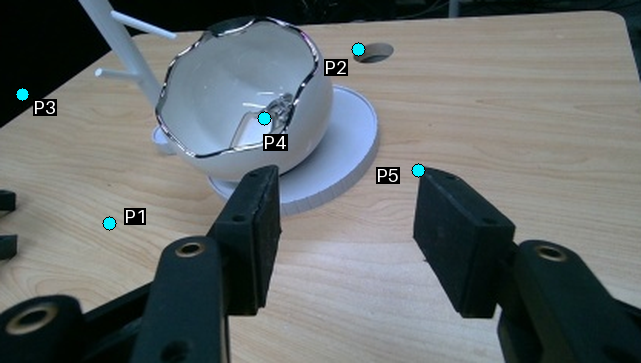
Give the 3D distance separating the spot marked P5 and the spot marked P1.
Roughly 28.6 centimeters.
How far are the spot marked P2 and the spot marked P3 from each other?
About 85.4 centimeters apart.
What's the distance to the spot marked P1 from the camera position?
The camera is 31.3 centimeters from the spot marked P1.
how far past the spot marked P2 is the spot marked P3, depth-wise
by 36.9 centimeters
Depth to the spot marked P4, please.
It's 30.2 centimeters away.
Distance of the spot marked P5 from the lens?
Depth: 27.0 centimeters.
